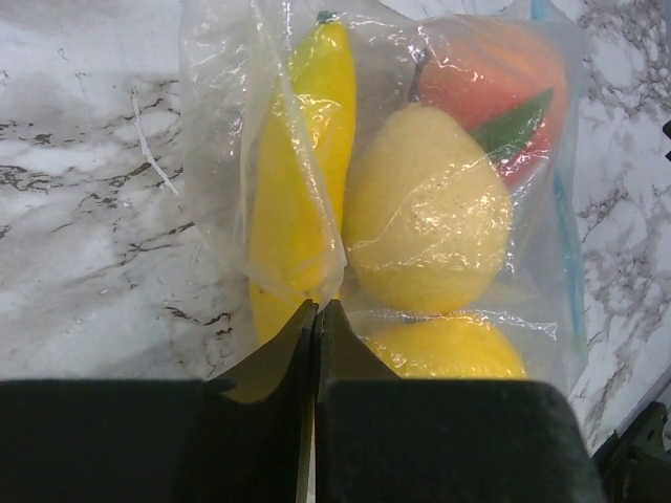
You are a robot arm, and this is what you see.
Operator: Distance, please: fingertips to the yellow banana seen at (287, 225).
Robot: It's 3 centimetres.
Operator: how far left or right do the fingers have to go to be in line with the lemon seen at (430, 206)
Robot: Best guess: 4 centimetres to the right.
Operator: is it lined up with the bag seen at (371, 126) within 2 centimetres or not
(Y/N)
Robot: N
